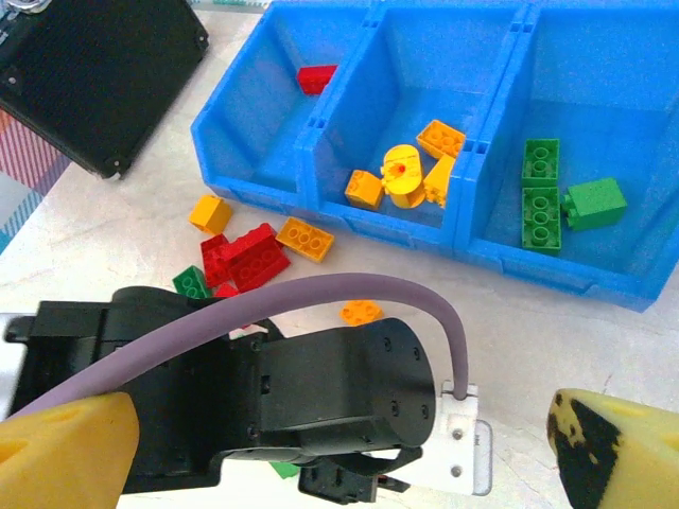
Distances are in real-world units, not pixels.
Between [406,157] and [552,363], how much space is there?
24.4 centimetres

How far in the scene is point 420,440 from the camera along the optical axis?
0.591ft

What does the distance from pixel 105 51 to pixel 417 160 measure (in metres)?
0.447

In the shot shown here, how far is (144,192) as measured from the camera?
2.008 ft

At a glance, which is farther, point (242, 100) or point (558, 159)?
point (242, 100)

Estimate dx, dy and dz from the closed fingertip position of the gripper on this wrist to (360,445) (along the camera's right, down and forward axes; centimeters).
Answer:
(0.9, 4.5, 8.1)

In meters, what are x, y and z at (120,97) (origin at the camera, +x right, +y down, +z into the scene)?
(-0.306, -0.227, 0.591)

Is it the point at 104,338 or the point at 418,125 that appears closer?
the point at 104,338

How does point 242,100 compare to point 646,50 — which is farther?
point 242,100

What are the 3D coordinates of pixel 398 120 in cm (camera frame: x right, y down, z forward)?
(7.9, -16.7, 51.3)

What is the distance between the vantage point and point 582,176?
41.4 centimetres

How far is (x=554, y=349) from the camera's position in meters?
0.359

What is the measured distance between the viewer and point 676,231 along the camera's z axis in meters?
0.273

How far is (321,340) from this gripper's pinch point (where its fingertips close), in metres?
0.078

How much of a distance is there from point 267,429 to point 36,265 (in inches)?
24.43

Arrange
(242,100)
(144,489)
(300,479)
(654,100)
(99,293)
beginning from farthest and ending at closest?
1. (99,293)
2. (242,100)
3. (654,100)
4. (300,479)
5. (144,489)

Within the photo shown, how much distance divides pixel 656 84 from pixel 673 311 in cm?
21.5

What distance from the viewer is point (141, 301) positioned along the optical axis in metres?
0.179

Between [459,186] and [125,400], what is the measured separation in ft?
0.972

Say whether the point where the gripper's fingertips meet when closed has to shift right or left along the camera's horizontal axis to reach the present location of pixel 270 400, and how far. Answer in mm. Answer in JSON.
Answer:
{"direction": "left", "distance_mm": 28}

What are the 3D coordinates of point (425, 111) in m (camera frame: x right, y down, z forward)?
(0.111, -0.175, 0.506)

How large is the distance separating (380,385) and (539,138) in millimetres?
386

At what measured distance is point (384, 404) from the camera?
164 mm

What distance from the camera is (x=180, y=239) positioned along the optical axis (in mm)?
550

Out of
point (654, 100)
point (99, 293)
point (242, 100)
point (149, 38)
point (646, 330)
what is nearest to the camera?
point (646, 330)

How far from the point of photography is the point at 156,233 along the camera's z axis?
56.9 centimetres

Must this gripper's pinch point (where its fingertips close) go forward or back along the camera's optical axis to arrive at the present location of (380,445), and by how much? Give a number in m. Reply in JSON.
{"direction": "forward", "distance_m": 0.079}
